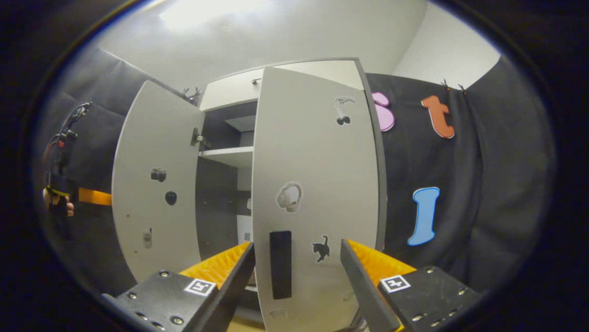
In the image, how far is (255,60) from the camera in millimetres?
1484

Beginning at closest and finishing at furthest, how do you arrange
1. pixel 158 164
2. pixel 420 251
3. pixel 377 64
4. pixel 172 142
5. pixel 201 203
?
1. pixel 158 164
2. pixel 172 142
3. pixel 201 203
4. pixel 420 251
5. pixel 377 64

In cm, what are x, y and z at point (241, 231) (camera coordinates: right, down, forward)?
(-22.8, 31.4, 64.8)

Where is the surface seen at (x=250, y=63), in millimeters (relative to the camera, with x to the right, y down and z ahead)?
(-490, -1308, 1523)

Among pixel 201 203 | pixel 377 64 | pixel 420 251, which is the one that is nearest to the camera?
pixel 201 203

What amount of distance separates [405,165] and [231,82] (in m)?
0.78

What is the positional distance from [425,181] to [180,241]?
948mm

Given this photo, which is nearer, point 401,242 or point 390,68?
point 401,242

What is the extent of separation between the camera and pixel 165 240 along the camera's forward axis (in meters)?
0.28

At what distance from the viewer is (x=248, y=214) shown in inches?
25.87

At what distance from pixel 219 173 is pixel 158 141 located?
300 millimetres

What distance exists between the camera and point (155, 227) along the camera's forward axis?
0.26 meters

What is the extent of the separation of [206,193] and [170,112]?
30.8cm

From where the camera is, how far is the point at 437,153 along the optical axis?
59.0 centimetres

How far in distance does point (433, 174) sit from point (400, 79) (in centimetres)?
60.5

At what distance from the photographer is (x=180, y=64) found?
1.10m

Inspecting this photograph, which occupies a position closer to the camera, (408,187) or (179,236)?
(179,236)

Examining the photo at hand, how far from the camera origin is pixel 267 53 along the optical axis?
1.41 m

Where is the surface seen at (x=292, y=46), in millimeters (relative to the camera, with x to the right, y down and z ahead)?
(-29, -1539, 1465)

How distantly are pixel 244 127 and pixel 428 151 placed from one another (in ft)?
2.73

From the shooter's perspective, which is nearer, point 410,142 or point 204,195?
point 204,195

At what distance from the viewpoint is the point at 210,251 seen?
45.2 cm

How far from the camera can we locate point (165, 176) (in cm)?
32.1
